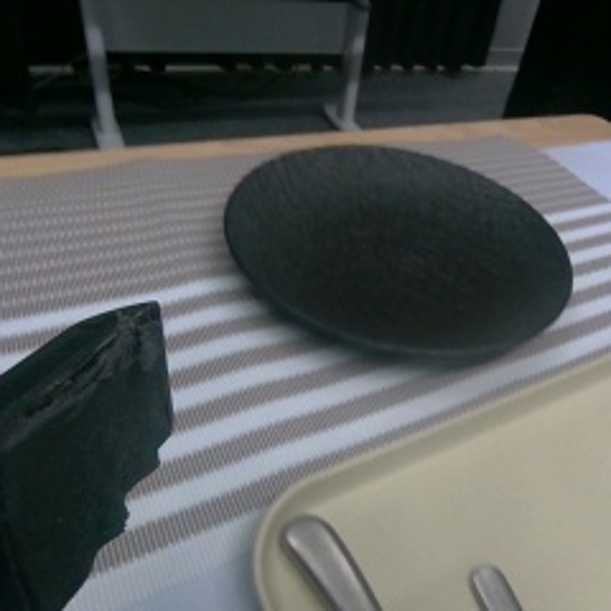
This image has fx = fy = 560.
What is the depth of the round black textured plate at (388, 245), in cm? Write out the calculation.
True size ≈ 20.2 cm
Edge pixels: (229, 199), (564, 303)
Size in pixels = sqrt((564 - 229)^2 + (303 - 199)^2) = 351 px
Depth = focal length * true size / size in pixels = 560 * 20.2 / 351 = 32.2 cm
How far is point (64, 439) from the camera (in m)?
0.06
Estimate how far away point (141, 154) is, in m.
0.42
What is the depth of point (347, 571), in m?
0.19
